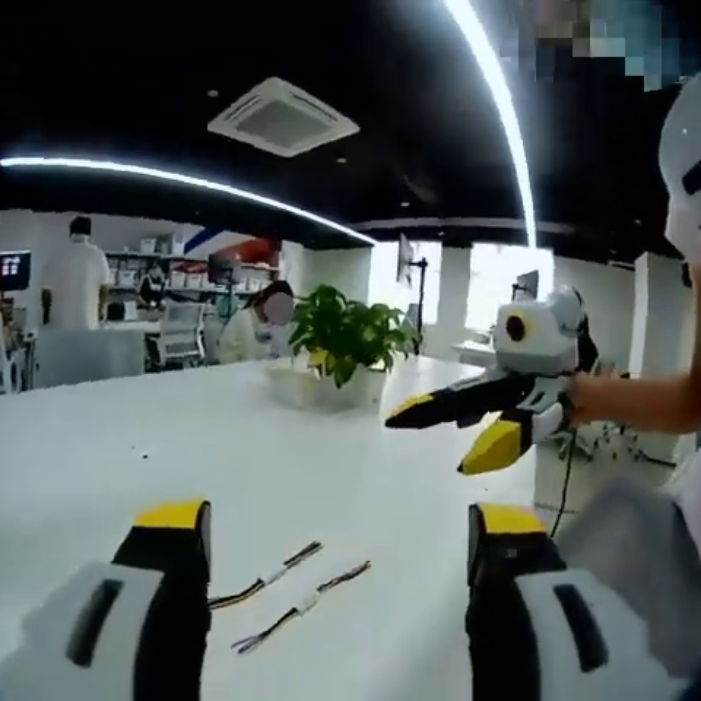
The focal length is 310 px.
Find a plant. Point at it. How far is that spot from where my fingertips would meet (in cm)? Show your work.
Where the fingertips would meet: pixel (338, 482), depth: about 12.4 cm
Plant: pixel (345, 335), depth: about 80.4 cm
Forward = object depth - fingertip depth = 80.4 - 12.4 = 68.0 cm
Right of the fingertips: about 0.5 cm
Down from the fingertips: about -12.4 cm
Total distance = sqrt(forward^2 + right^2 + down^2) = sqrt(68.0^2 + 0.5^2 + (-12.4)^2) = 69.1 cm
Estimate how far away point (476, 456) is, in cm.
20.2
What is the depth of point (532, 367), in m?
0.239
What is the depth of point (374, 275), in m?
5.500
